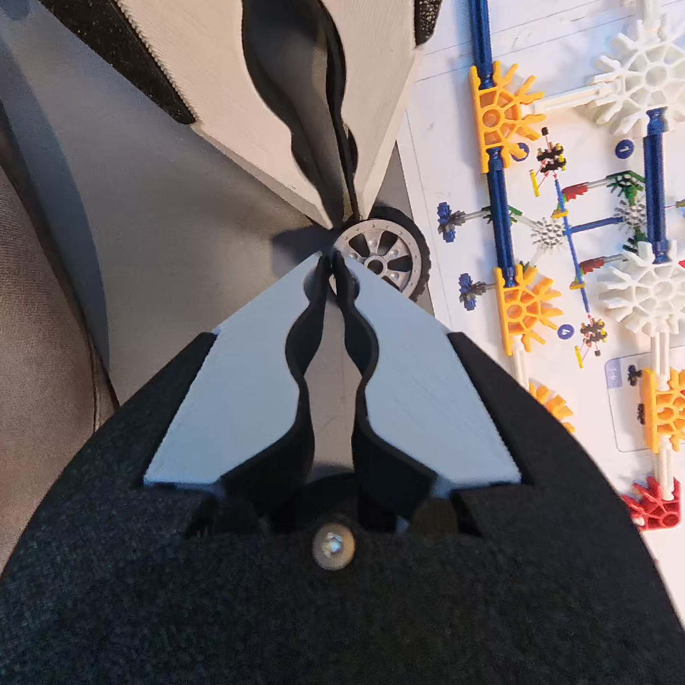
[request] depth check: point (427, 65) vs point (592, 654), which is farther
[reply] point (427, 65)
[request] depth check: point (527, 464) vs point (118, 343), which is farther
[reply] point (118, 343)
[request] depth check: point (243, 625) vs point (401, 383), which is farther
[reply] point (401, 383)
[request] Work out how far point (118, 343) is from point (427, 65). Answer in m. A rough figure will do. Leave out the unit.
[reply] 0.18
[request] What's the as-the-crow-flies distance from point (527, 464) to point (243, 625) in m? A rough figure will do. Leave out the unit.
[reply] 0.05
